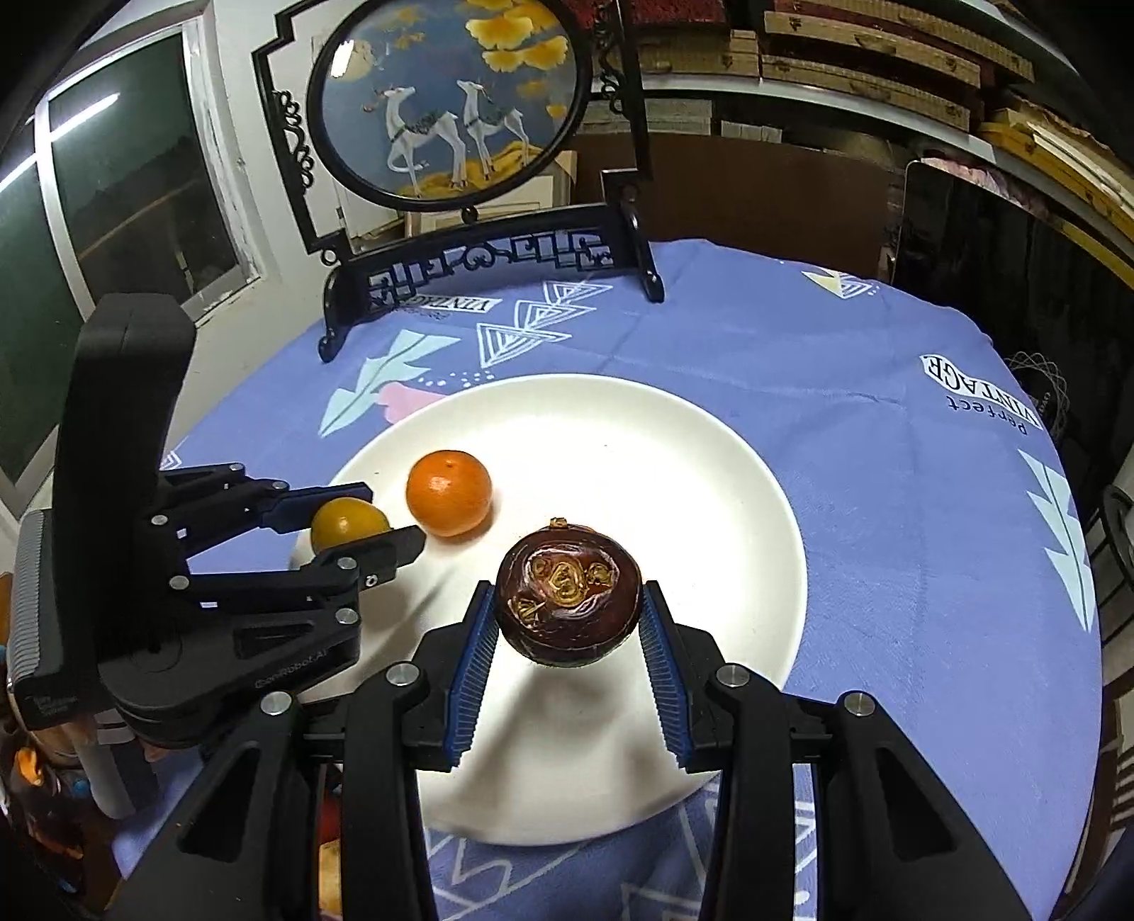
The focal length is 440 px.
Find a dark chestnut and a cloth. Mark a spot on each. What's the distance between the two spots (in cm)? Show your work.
Dark chestnut: pixel (568, 586), depth ≈ 10.8 cm
Cloth: pixel (904, 475), depth ≈ 22.4 cm
Offset in the image plane ≈ 22.0 cm
Depth offset = 22.4 - 10.8 = 11.6 cm
Total distance = √(offset in the image plane² + depth offset²) = √(22.0² + 11.6²) = 24.9 cm
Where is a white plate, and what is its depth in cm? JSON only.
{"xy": [568, 759], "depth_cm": 15.1}
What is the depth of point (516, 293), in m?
0.47
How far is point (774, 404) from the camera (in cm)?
28.7
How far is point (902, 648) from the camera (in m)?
0.16
